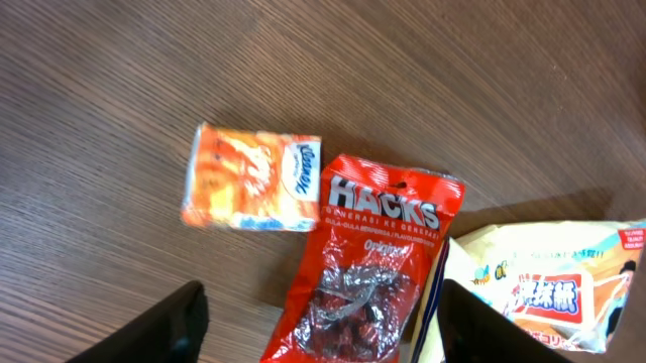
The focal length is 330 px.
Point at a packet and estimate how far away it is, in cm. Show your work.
Position in the image: (389, 205)
Opposite edges: (305, 253), (420, 291)
Span in pixels = √((420 - 305)² + (291 - 253)²) = 121 px
Actual span ≈ 8.4 cm
Depth = focal length · actual span / span in pixels = 330 · 8.4 / 121 = 22.9 cm
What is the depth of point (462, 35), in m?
0.220
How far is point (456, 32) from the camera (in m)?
0.219
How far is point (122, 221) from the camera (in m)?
0.202
